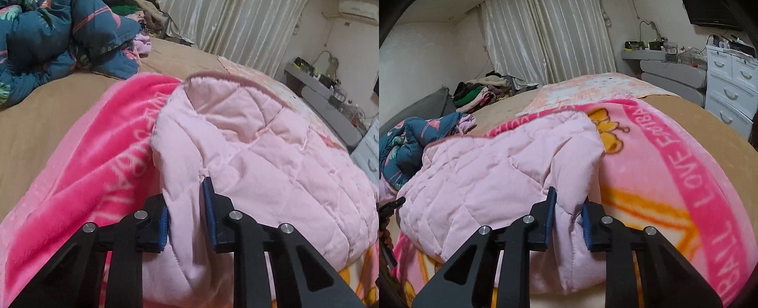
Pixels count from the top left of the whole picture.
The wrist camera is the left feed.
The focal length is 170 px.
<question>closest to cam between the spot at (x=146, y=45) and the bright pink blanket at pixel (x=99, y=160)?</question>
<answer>The bright pink blanket at pixel (x=99, y=160)</answer>
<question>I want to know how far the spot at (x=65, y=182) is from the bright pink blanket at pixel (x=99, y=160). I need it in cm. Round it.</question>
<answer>Roughly 7 cm</answer>
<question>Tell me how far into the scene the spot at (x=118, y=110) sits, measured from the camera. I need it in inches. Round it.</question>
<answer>Roughly 13 in</answer>
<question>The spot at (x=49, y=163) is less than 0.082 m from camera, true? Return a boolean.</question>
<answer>False</answer>
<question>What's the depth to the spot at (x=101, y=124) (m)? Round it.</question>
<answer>Roughly 0.28 m</answer>
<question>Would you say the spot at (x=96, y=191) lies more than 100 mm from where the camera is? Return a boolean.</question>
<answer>True</answer>
